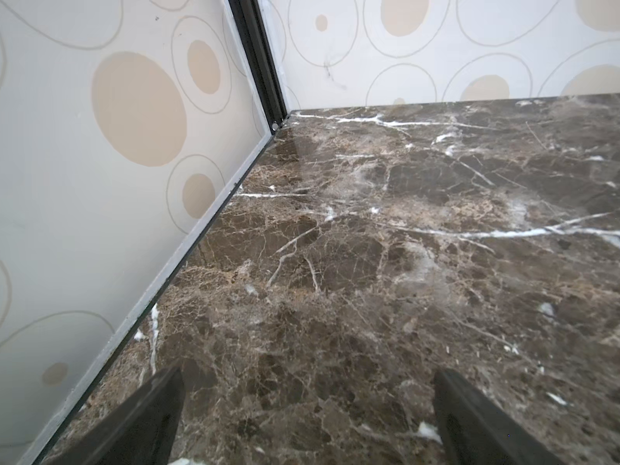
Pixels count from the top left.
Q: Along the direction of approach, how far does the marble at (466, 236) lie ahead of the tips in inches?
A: ~4.9 inches
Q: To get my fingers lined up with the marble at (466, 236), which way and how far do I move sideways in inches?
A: Right 5.1 inches
